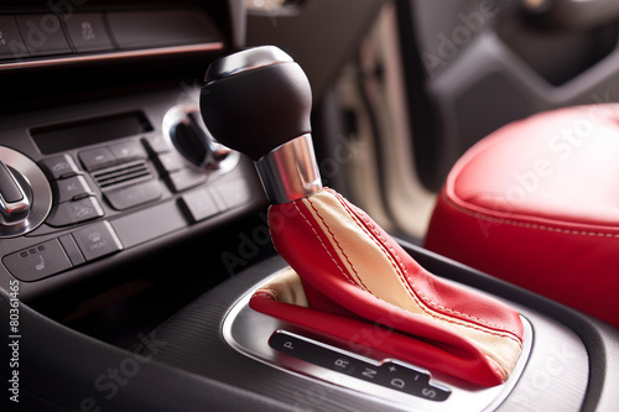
(1) How wide do my fingers need to spread to hold the black gear knob located at (264, 118) in cm? Tell me briefly.
Solution: About 5.2 cm.
(2) Roughly how long would you say the black gear knob located at (264, 118) is in cm? Tell me briefly.
Solution: 7.8 cm.
(3) how long the silver trim strip located at (245, 62) is in cm? Tell me briefly.
Solution: Probably 4.0 cm.
(4) In this picture, how far from the camera is the silver trim strip located at (245, 62) in cm? Tell me briefly.
Solution: 41.8 cm, roughly.
